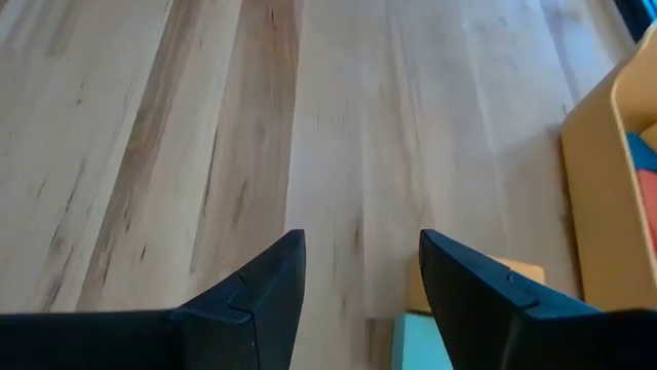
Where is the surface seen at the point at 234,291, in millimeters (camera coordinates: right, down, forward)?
(-20, 21, 66)

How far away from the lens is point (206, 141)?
0.19 m

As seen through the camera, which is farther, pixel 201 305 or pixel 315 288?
pixel 315 288

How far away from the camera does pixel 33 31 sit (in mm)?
195

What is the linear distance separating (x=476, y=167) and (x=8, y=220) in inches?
10.09

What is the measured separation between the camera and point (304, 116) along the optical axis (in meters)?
0.21

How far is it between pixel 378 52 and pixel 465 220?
0.14 meters

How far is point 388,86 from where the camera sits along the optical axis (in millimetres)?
235

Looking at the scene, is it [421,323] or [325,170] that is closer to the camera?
[421,323]

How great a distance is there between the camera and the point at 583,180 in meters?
0.21

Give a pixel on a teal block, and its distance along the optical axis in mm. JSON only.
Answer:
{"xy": [421, 344], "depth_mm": 153}

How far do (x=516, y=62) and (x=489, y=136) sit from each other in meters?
0.09

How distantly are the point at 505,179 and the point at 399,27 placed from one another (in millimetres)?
142

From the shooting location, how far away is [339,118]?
21.5cm

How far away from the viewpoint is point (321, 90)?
221 mm

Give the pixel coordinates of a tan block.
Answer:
(528, 270)

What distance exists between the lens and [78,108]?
7.16 inches

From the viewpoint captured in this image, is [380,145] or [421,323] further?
[380,145]

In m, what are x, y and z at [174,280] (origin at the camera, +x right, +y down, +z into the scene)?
(-0.076, 0.044, 0.157)
